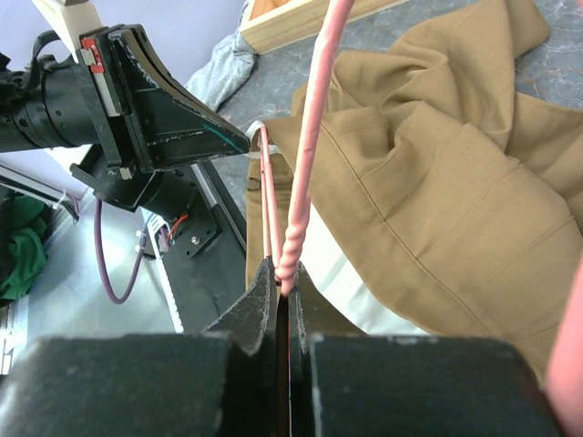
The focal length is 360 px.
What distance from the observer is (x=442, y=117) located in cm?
28.9

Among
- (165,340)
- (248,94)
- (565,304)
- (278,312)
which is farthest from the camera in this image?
(248,94)

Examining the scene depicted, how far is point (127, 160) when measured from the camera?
0.262 meters

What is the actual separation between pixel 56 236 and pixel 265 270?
2.613ft

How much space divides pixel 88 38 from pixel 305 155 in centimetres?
20.0

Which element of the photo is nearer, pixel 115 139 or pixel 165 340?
pixel 165 340

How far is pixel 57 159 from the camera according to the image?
42.0 centimetres

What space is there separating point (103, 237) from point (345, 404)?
70.0 centimetres

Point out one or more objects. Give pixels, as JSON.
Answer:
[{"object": "hanger", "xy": [310, 137]}]

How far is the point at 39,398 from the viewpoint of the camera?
31 mm

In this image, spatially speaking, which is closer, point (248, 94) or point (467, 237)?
point (467, 237)

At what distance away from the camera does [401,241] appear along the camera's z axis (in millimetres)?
265

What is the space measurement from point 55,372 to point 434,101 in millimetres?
330

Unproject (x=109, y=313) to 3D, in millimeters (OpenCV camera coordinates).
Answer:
(-270, 142, 531)

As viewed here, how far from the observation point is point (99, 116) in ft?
0.789

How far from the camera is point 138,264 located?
0.522 m

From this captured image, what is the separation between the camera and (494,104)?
10.90 inches

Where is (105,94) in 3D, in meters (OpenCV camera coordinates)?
(-0.123, -0.083, 0.234)
